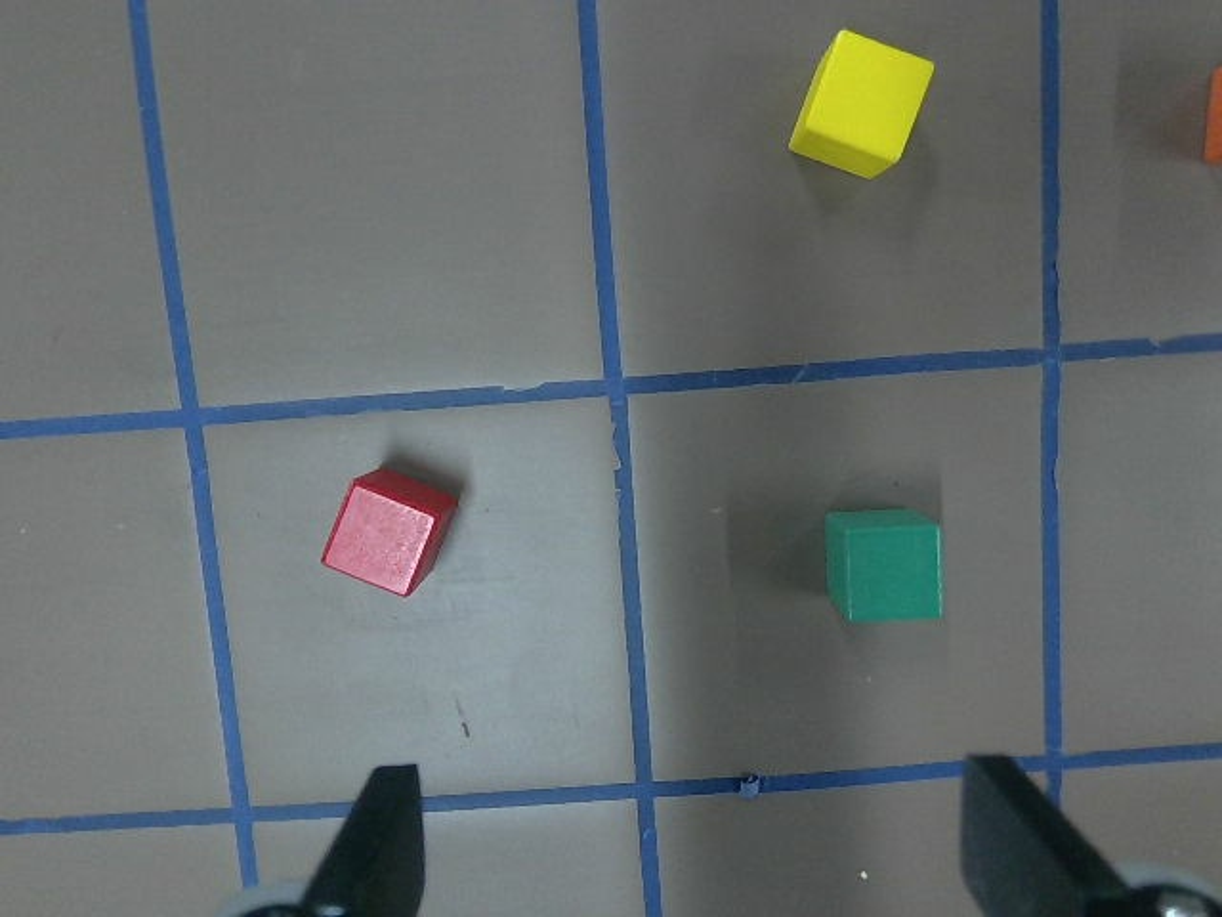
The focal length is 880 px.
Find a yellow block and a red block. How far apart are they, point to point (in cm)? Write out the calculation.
Yellow block: pixel (867, 86), depth ≈ 42.5 cm
Red block: pixel (392, 524), depth ≈ 45.7 cm
Difference in the image plane ≈ 31.9 cm
Depth difference = 45.7 - 42.5 = 3.2 cm
Total distance = √(difference in the image plane² + depth difference²) = √(31.9² + 3.2²) = 32.1 cm
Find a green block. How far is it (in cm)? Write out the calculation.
Position in the image: (884, 553)
Edge pixels: (827, 566), (940, 566)
Size in pixels = 940 - 827 = 113 px
Actual size ≈ 5.9 cm
Distance from the camera = focal length × actual size / size in pixels = 880 × 5.9 / 113 = 45.9 cm
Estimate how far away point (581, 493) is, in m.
0.501
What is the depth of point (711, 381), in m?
0.492
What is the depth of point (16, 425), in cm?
49.8
